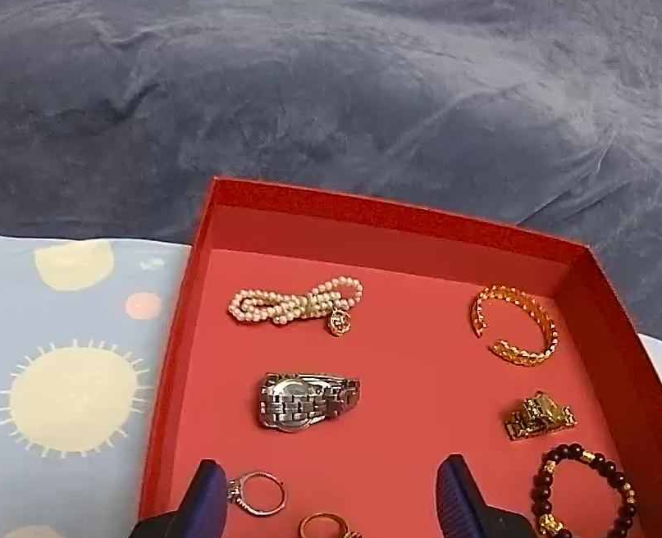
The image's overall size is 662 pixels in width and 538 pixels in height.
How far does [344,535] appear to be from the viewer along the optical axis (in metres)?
0.18

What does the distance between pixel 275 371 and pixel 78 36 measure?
621 mm

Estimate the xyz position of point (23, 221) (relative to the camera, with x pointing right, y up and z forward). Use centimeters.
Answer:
(-47.5, 9.1, 68.7)

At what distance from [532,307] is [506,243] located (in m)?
0.05

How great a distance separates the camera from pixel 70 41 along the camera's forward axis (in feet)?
1.96

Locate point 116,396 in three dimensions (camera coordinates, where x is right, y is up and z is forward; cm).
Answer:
(-9.7, -5.5, 21.0)

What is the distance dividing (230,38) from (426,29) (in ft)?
1.23

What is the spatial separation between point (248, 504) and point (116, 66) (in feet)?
2.04

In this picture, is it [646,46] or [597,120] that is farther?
[646,46]

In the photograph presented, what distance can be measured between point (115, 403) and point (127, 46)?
1.899 feet

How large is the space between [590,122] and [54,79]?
0.82 meters

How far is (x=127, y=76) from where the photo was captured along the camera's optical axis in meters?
0.61

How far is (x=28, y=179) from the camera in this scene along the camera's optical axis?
65.7 centimetres

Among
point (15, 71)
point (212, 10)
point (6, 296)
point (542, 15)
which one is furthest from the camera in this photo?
point (542, 15)

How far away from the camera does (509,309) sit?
31.2 centimetres

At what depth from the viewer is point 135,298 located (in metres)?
0.26

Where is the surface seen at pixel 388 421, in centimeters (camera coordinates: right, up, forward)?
(2.7, -7.2, 23.3)

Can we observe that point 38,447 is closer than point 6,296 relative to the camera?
Yes

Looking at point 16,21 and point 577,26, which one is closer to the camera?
point 16,21

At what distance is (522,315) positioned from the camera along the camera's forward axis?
0.31 m

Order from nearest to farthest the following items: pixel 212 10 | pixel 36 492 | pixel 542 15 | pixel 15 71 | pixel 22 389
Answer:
1. pixel 36 492
2. pixel 22 389
3. pixel 15 71
4. pixel 212 10
5. pixel 542 15

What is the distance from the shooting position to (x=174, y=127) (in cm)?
64.7

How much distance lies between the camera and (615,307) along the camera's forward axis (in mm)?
270
